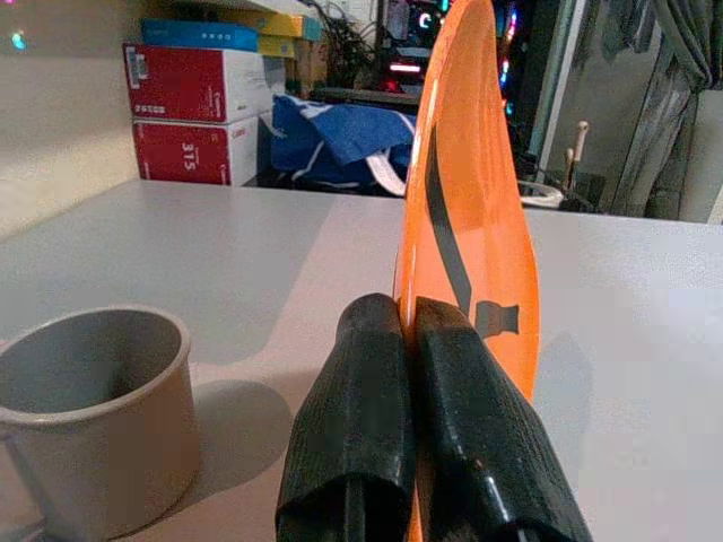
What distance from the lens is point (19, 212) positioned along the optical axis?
526 millimetres

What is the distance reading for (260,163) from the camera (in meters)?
0.871

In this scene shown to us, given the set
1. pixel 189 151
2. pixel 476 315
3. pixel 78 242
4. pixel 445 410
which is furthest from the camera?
pixel 189 151

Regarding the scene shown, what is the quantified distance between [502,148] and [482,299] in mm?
67

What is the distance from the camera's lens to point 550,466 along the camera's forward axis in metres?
0.060

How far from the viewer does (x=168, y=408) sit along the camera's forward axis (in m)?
0.204

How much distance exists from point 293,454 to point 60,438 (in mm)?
156

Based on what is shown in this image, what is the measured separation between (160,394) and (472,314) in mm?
136

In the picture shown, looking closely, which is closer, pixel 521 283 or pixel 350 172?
pixel 521 283

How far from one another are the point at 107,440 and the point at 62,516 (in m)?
0.048

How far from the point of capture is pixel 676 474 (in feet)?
0.855

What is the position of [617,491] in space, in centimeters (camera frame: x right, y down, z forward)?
(13.6, 11.9, 24.7)

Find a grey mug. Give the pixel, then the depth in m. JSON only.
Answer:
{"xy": [96, 419], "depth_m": 0.175}

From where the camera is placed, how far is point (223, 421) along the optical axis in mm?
278

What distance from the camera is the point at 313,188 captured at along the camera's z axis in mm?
832

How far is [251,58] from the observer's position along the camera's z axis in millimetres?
788

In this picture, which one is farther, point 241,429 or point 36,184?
point 36,184

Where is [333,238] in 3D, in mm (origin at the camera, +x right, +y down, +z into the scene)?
(-39, -40, 558)
